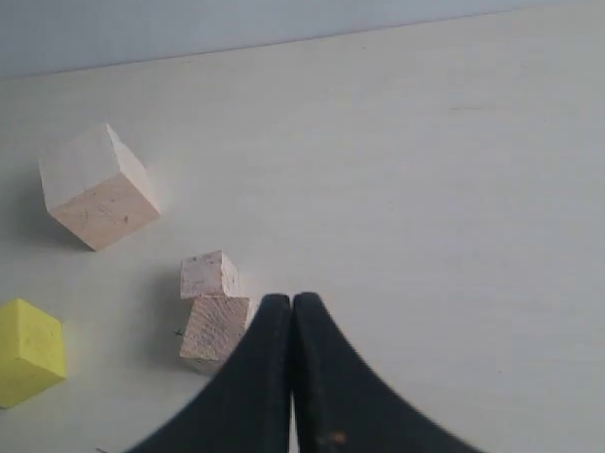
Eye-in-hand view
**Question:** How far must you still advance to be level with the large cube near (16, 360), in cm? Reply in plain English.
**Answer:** Along the tool axis, the large cube near (16, 360) sits beyond the tool tip by 23.2 centimetres.

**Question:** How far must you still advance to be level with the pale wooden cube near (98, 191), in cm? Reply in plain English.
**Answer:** Along the tool axis, the pale wooden cube near (98, 191) sits beyond the tool tip by 34.3 centimetres.

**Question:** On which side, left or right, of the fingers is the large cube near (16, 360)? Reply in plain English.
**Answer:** With respect to the fingers, the large cube near (16, 360) is located on the left.

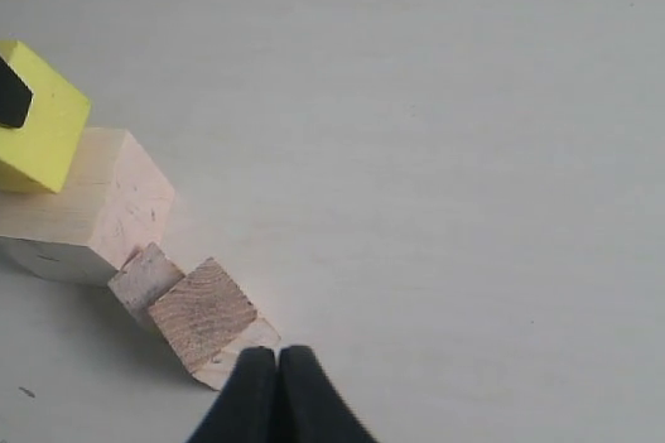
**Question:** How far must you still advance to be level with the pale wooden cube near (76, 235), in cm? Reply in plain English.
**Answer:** Along the tool axis, the pale wooden cube near (76, 235) sits beyond the tool tip by 22.9 centimetres.

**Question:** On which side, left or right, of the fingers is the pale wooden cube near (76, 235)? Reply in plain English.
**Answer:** With respect to the fingers, the pale wooden cube near (76, 235) is located on the left.

